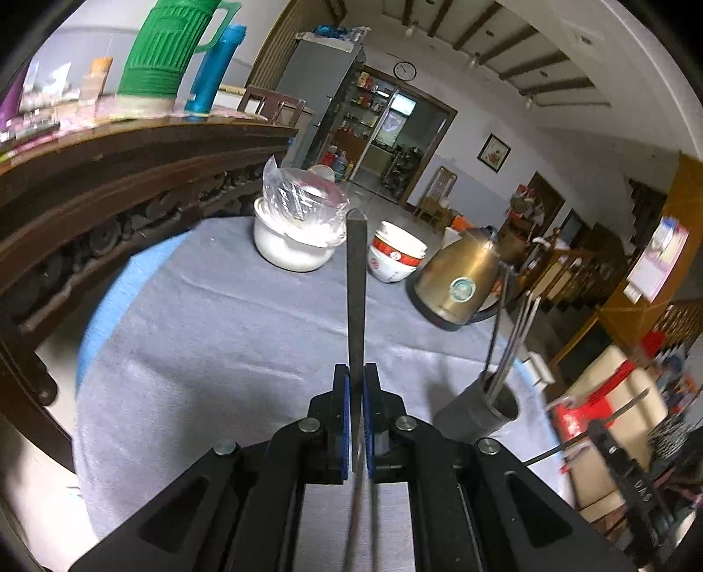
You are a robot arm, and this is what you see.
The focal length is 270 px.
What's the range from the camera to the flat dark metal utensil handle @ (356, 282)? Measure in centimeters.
About 8.2 centimetres
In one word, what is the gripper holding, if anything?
Strip
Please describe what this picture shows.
A black gripper is positioned over a cloth-covered table holding a kettle, bowls and a container of utensils, in a home with a staircase and a further room visible behind.
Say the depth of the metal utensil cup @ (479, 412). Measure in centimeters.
About 27.8 centimetres
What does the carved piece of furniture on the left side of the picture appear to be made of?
It appears to be made of dark wood.
